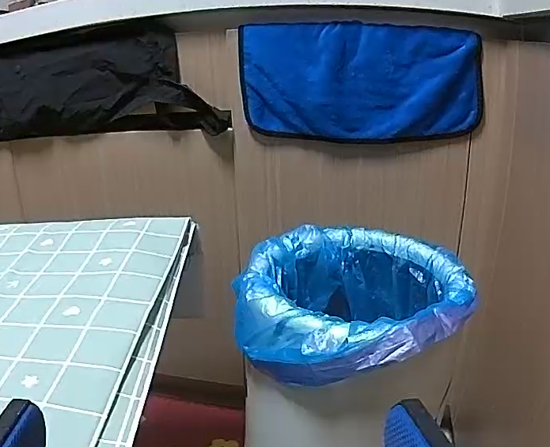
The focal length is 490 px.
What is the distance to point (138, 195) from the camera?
0.813 m

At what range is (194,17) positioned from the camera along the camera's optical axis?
2.264 feet

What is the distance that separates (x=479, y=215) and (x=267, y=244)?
0.377 m

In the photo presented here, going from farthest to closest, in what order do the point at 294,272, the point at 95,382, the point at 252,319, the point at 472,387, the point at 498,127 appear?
the point at 472,387, the point at 498,127, the point at 294,272, the point at 252,319, the point at 95,382

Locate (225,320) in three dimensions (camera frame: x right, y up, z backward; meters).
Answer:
(-0.091, -0.177, -0.880)

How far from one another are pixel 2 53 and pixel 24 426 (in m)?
0.872

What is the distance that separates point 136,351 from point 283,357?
126mm

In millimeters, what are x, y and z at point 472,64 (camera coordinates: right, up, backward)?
(286, 231, -636)

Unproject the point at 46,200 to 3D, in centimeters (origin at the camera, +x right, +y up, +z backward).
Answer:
(-43.0, 5.0, -85.0)

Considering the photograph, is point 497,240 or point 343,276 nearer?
point 343,276

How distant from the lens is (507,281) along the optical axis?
627 mm

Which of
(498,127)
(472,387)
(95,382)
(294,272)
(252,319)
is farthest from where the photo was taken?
(472,387)

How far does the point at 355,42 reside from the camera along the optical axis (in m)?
0.657

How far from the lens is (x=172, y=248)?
0.550m

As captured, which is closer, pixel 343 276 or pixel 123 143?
pixel 343 276

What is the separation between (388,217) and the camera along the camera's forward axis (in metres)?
0.751

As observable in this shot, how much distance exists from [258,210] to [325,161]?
137 millimetres

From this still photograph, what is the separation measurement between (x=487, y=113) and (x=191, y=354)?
27.35 inches

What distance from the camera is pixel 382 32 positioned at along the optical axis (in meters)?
0.647

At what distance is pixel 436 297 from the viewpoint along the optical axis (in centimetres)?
51.3

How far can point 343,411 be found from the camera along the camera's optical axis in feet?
1.357

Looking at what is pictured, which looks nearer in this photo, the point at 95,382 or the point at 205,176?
the point at 95,382

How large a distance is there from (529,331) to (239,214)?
1.567ft
